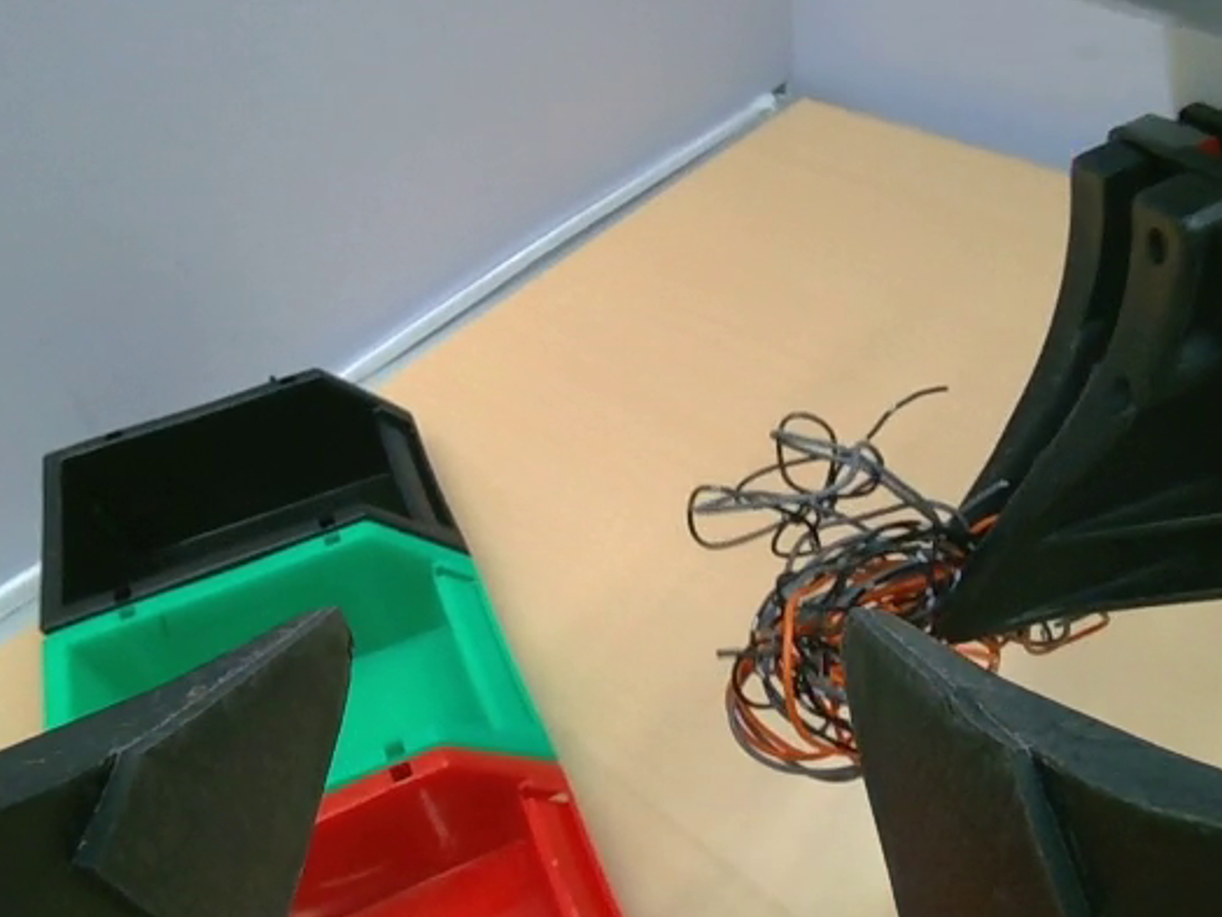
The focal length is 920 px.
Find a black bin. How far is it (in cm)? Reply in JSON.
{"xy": [173, 500], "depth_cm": 48.9}
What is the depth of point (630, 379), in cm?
58.0
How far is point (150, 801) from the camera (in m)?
0.089
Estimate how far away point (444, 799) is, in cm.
33.8
